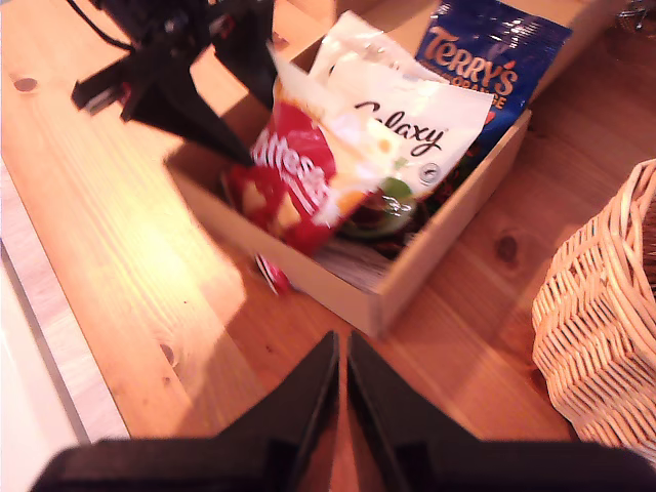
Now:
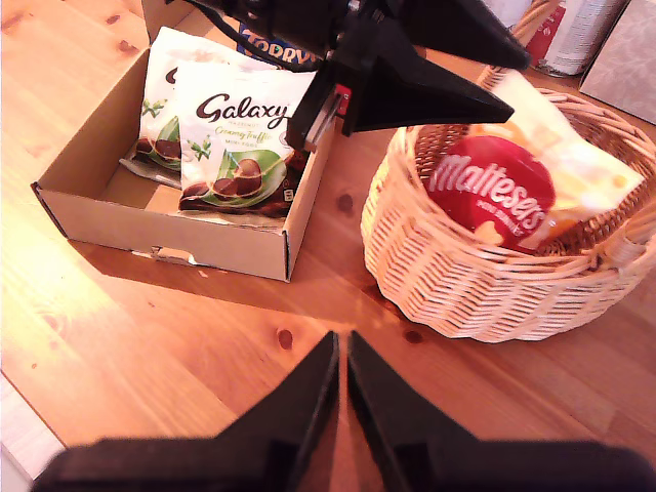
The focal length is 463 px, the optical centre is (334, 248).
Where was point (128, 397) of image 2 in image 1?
hidden
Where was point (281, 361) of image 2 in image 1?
hidden
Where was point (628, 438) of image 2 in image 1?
out of view
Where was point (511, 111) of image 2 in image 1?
out of view
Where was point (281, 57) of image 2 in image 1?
[449, 63]
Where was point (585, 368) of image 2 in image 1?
out of view
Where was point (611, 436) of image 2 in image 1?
out of view
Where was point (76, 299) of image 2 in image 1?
[195, 330]
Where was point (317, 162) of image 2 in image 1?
[479, 200]
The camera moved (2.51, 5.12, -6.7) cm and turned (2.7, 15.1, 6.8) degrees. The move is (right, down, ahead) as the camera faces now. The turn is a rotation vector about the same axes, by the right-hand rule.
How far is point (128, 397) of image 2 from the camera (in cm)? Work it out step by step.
Same point in image 1: hidden, so can't triangulate
Estimated depth ≈ 32.4 cm
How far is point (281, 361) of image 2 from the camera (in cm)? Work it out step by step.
Same point in image 1: hidden, so can't triangulate
Estimated depth ≈ 34.9 cm
